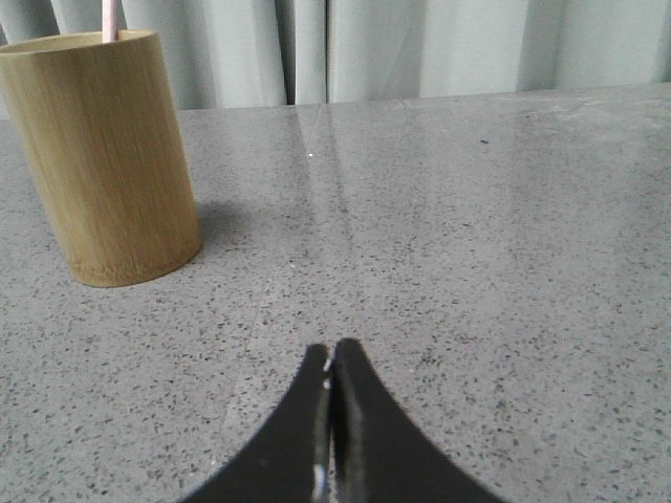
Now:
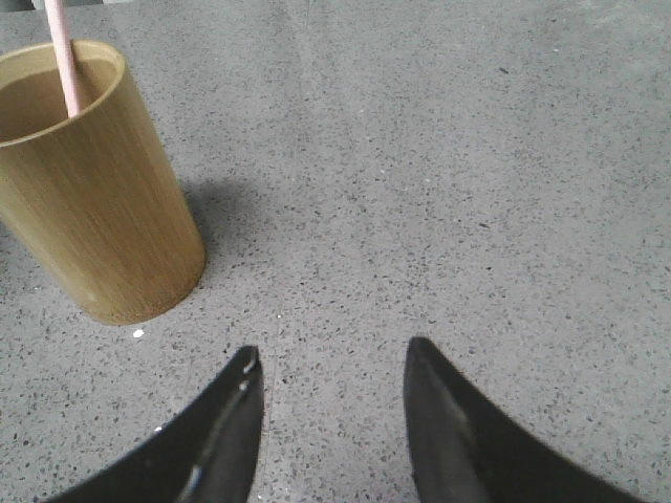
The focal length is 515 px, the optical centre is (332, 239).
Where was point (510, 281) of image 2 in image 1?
[492, 258]
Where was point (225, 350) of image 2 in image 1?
[209, 303]
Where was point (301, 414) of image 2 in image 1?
[278, 345]
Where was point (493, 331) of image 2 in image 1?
[476, 289]
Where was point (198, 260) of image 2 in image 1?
[194, 238]
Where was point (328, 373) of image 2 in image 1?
[309, 318]
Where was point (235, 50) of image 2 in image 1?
[250, 134]
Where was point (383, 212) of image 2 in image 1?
[372, 218]
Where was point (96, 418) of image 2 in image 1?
[67, 349]
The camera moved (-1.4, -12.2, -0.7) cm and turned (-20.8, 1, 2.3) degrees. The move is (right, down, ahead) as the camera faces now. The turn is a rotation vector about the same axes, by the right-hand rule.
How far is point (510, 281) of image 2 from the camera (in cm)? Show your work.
Match in image 1: (492, 258)
Lens distortion: small
Without the rotation = (492, 258) rotated by (20.8, -1, -2.3) degrees = (488, 58)
Shift in y = 58 - 281 = -223 px
Pixels from centre = 58 - 239 = -181 px
Depth = (focal length × move down - pixels from centre × move ahead) / shift = (515 × (-12.2) - (-181) × (-0.7)) / (-223) = (-6283 - 126.7) / (-223) = -6409.7 / (-223) = 28.7 cm
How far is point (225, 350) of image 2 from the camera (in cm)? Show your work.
Match in image 1: (209, 303)
Lens distortion: small
Without the rotation = (209, 303) rotated by (20.8, -1, -2.3) degrees = (196, 119)
Shift in y = 119 - 350 = -231 px
Pixels from centre = 119 - 239 = -120 px
Depth = (focal length × move down - pixels from centre × move ahead) / shift = (515 × (-12.2) - (-120) × (-0.7)) / (-231) = (-6283 - 84) / (-231) = -6367 / (-231) = 27.6 cm
